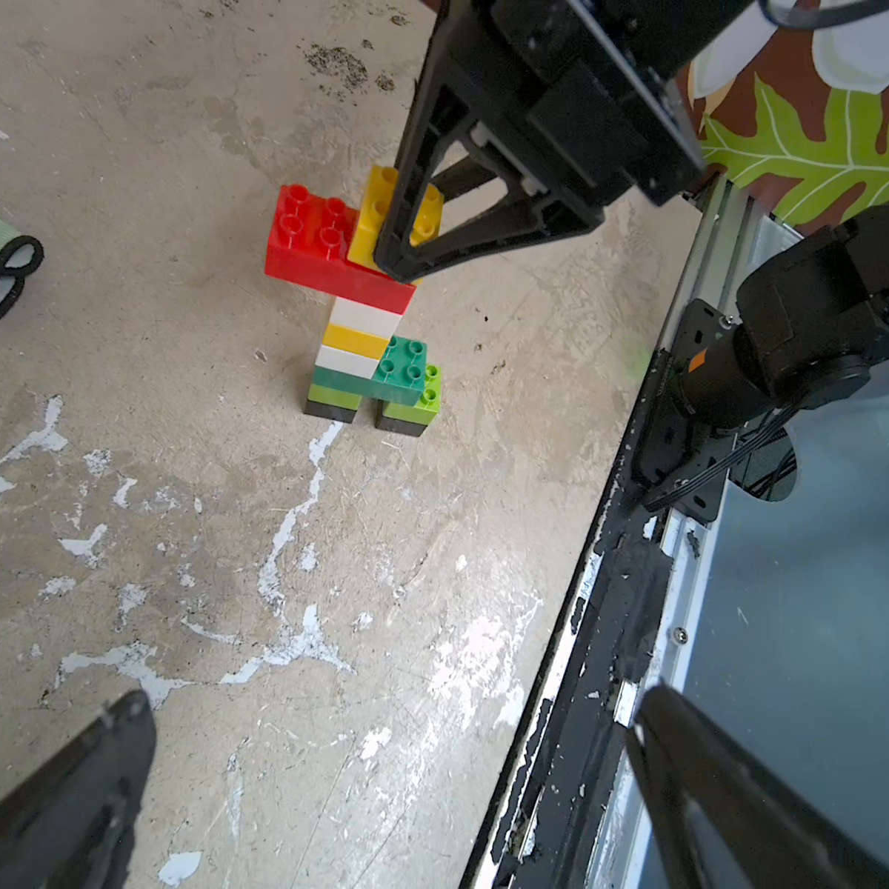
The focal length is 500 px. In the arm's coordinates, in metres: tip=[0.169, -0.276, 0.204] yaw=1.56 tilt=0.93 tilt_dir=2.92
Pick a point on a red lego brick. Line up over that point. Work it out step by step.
Red lego brick: at (315, 227)
Where the gripper would land: (307, 696)
Gap right in the picture ~ -0.023 m
Gap up in the picture ~ 0.165 m
Picture right, in the arm's axes = (cos(yaw), sin(yaw)) = (cos(1.56), sin(1.56)) = (0.011, 1.000)
Picture up, in the arm's axes = (-sin(yaw), cos(yaw)) = (-1.000, 0.011)
Move = gap right * picture right + gap up * picture up = -0.023 * (0.011, 1.000) + 0.165 * (-1.000, 0.011) = (-0.165, -0.021) m
Goal = tip + move = (0.169, -0.276) + (-0.165, -0.021) = (0.004, -0.297) m
Length of the move = sqrt((-0.165)**2 + (-0.021)**2) = 0.166 m
Already lined up (within 0.02 m)? 0.166 >= 0.02, so no
